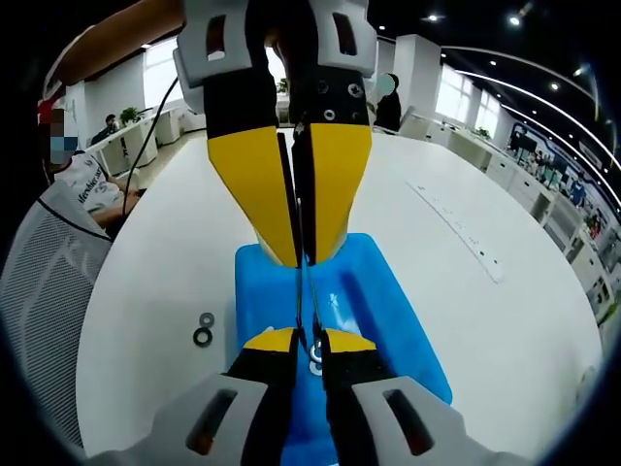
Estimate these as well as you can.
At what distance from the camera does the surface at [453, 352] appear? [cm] Maybe 14.6 centimeters.
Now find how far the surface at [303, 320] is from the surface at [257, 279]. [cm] 5.5 centimeters or so.
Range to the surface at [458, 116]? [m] About 3.570 meters from the camera.
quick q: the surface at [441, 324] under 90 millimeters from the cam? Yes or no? no
